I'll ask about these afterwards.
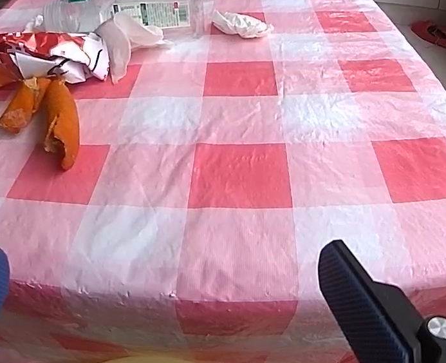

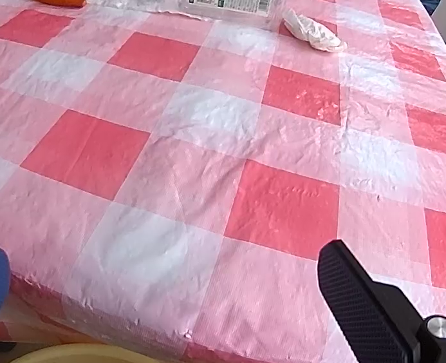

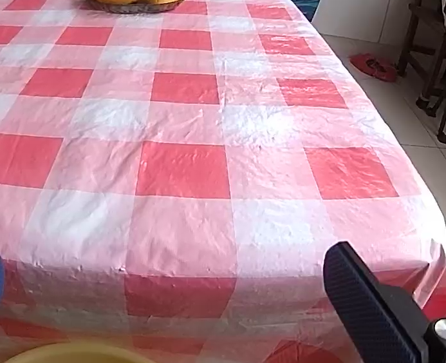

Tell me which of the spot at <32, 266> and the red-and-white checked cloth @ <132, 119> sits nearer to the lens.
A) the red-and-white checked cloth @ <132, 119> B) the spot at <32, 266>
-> B)
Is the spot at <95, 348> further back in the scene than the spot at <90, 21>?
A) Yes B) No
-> B)
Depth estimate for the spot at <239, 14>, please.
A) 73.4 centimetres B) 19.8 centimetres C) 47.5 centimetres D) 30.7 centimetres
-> C)
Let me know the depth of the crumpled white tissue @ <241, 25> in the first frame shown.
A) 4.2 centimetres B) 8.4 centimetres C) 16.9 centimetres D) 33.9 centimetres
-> D)
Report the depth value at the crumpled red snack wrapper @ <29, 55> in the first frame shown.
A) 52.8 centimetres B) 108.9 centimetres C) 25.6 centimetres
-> C)
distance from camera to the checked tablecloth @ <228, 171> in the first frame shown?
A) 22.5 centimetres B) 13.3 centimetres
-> A)
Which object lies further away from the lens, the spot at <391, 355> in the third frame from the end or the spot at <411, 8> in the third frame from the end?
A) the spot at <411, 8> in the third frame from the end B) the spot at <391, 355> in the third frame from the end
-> A)
